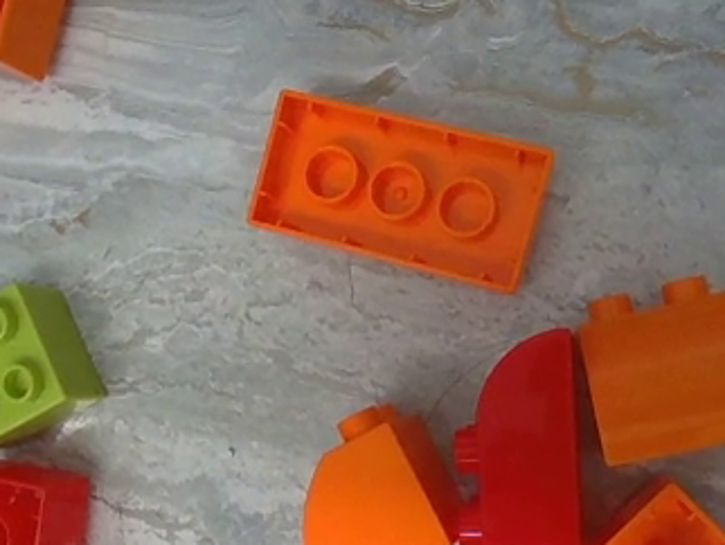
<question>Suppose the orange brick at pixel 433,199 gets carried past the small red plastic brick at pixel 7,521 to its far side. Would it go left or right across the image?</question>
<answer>left</answer>
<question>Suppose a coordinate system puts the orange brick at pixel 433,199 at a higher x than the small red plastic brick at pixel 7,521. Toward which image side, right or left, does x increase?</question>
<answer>right</answer>
